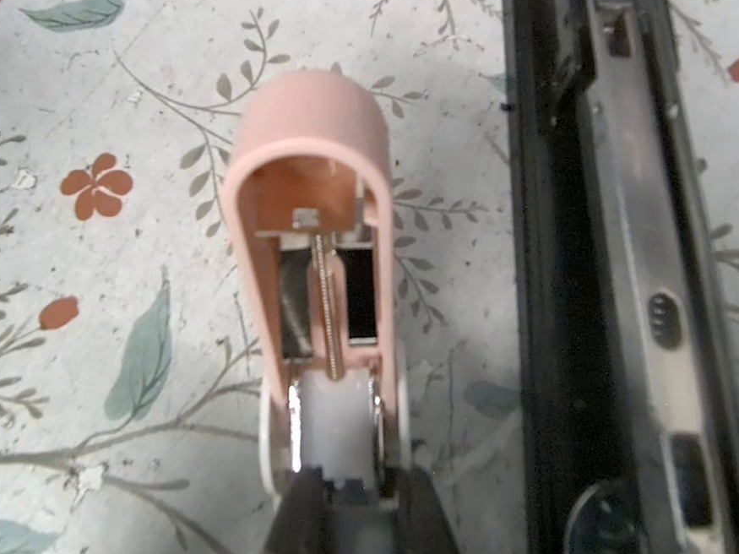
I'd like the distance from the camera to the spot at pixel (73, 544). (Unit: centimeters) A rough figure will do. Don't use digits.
thirteen centimetres
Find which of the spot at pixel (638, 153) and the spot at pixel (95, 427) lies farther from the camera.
the spot at pixel (95, 427)
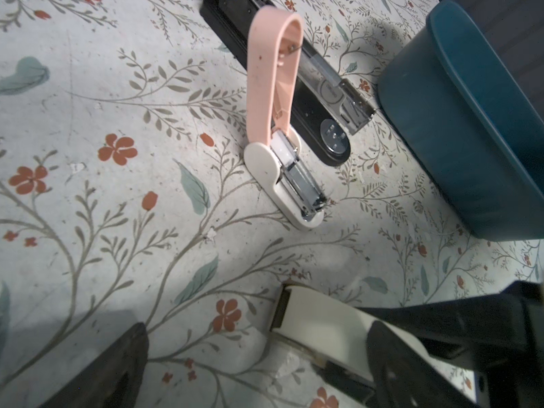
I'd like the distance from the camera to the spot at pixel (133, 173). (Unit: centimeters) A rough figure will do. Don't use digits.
eleven centimetres
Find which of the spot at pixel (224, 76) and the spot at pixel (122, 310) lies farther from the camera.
the spot at pixel (224, 76)
